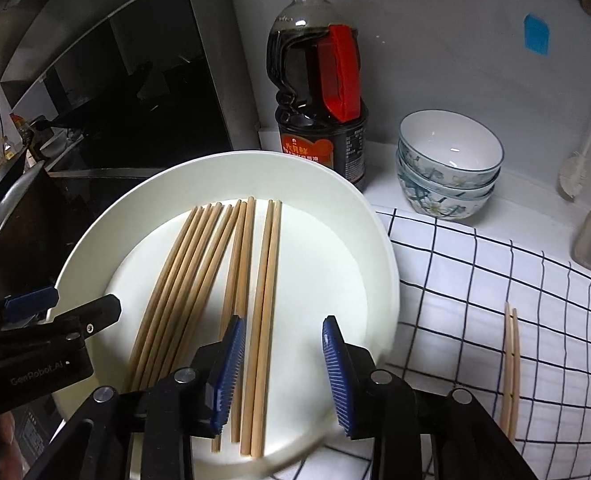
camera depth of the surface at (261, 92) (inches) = 13.9
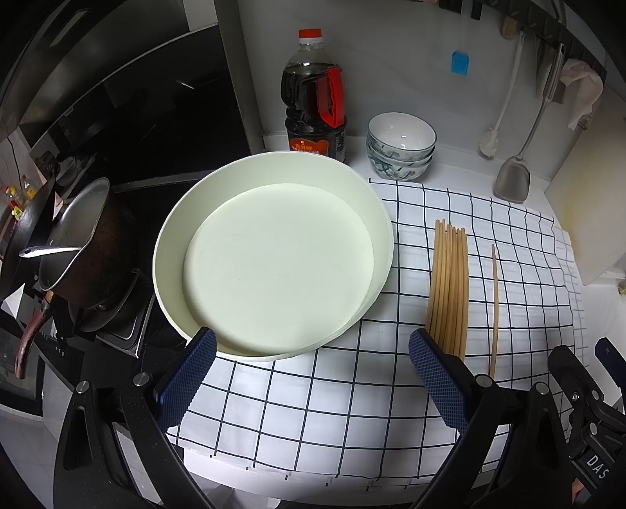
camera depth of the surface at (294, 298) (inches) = 10.9
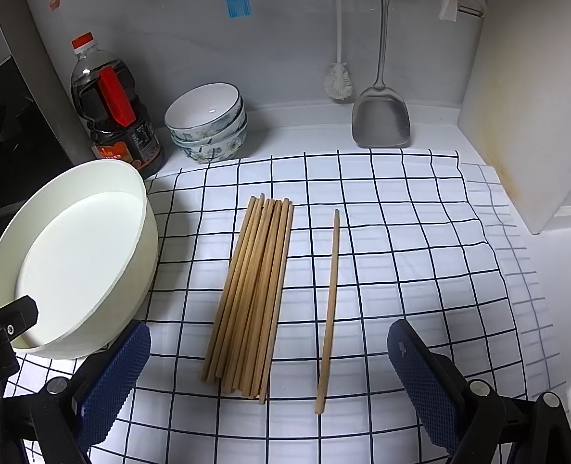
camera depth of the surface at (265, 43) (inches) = 15.2
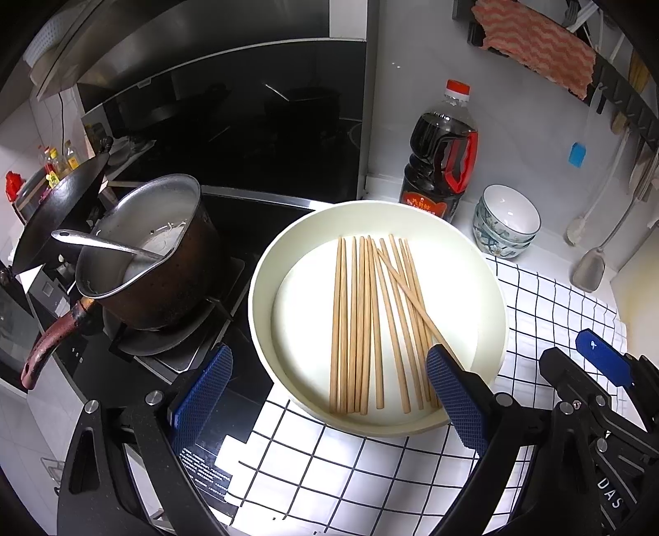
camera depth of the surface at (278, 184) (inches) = 17.3
